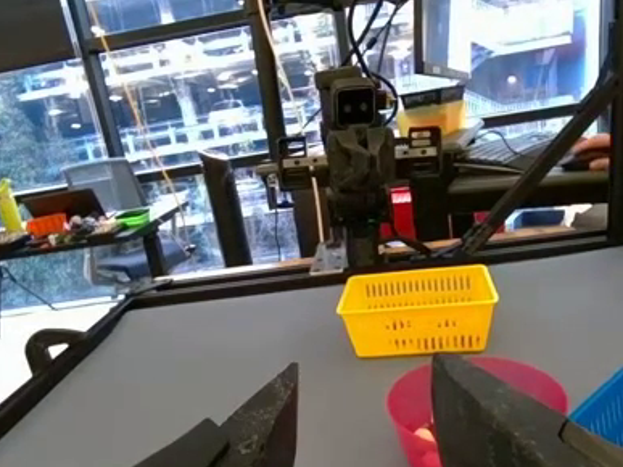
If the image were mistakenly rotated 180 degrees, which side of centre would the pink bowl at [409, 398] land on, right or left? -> left
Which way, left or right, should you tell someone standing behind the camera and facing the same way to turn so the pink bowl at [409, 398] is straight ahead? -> right
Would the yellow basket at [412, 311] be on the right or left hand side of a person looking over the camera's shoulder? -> right
